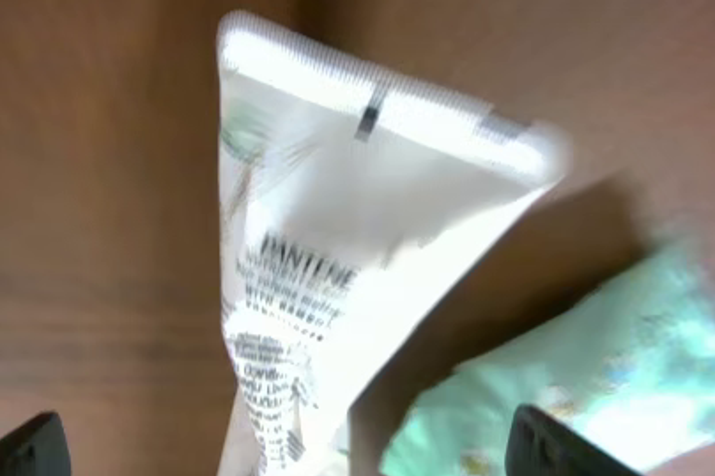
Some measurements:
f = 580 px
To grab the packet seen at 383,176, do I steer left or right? right
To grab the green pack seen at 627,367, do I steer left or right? right
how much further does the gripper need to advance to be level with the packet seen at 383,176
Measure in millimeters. 49 mm
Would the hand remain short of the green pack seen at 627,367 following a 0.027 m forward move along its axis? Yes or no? yes
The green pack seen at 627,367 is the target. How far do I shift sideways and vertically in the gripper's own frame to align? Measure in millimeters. right by 97 mm, down by 33 mm
